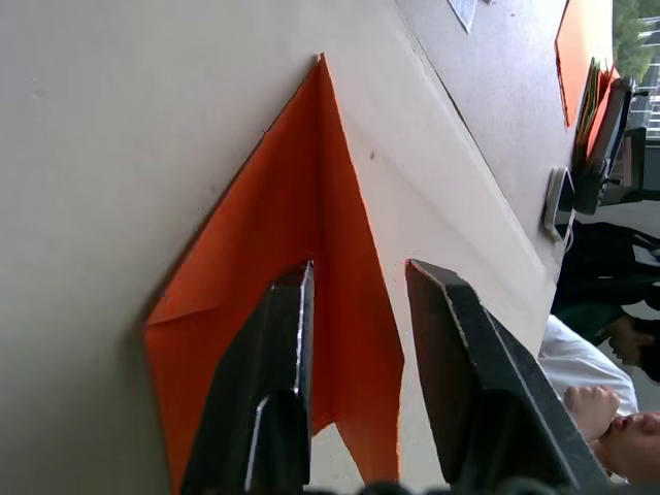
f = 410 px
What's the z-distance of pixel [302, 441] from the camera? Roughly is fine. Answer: 6 centimeters.
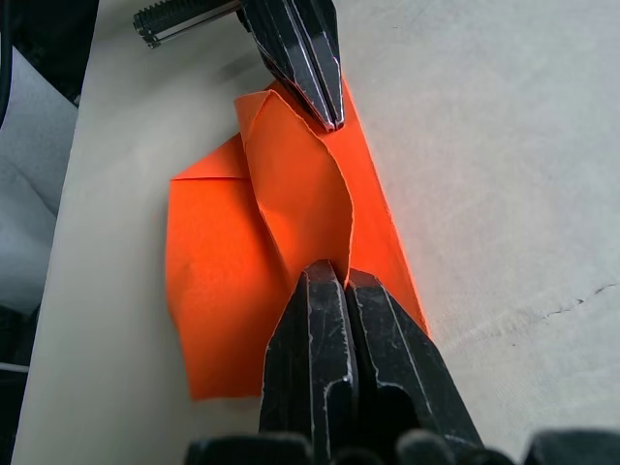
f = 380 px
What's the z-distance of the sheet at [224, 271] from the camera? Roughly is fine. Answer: 12 centimeters.
